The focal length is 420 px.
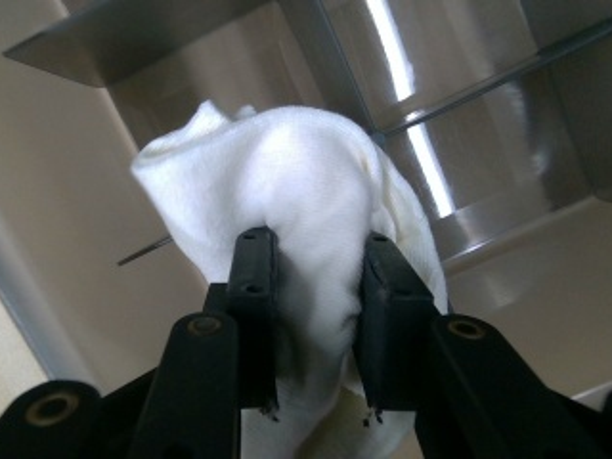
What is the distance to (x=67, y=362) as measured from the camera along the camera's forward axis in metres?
0.08

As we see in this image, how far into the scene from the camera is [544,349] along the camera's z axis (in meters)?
0.10

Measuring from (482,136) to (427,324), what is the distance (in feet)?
0.34

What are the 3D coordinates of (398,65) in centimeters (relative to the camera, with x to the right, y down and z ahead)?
(3.2, -5.8, 14.9)

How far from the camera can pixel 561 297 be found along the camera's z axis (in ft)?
0.40

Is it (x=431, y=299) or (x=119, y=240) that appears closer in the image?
(x=431, y=299)

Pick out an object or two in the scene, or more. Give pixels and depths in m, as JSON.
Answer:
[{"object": "white cloth", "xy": [295, 192], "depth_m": 0.093}]

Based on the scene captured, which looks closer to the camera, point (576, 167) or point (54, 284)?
point (54, 284)

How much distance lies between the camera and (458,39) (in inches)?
5.87

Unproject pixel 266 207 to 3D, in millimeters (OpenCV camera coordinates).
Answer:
(-9, -5, 94)

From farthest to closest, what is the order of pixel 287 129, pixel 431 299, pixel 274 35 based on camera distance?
pixel 274 35 → pixel 287 129 → pixel 431 299

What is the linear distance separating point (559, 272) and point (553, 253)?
0.044 ft

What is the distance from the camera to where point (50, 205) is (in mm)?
89

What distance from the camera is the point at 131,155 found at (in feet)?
0.48

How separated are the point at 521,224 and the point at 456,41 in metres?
0.07

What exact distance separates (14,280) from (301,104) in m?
0.11

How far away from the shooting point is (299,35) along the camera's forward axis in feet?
0.47

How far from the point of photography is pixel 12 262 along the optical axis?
0.238 feet
